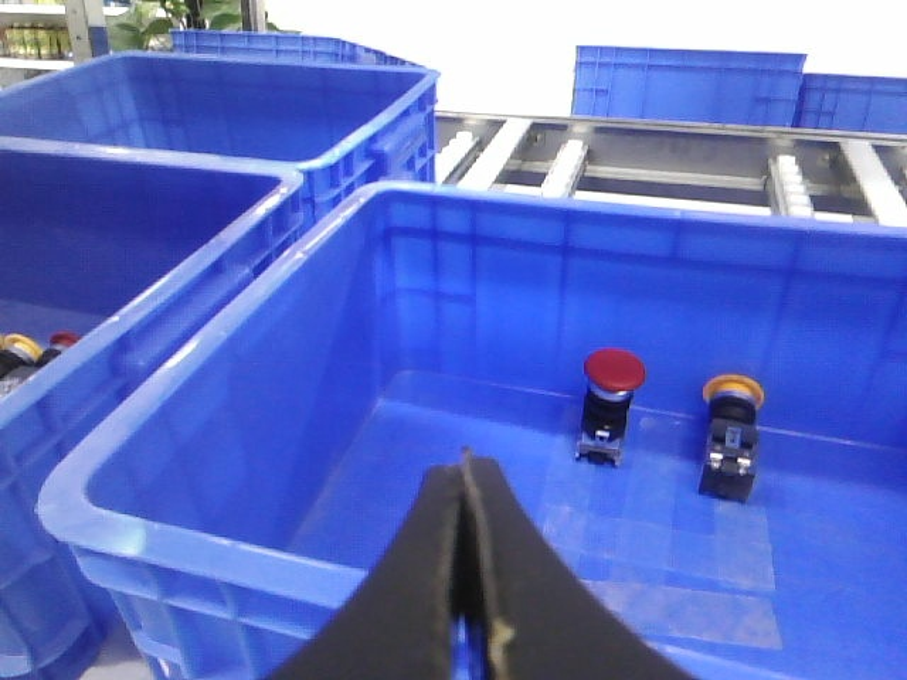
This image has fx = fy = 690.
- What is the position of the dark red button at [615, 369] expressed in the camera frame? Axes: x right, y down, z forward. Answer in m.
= (0.096, 0.027, 0.427)
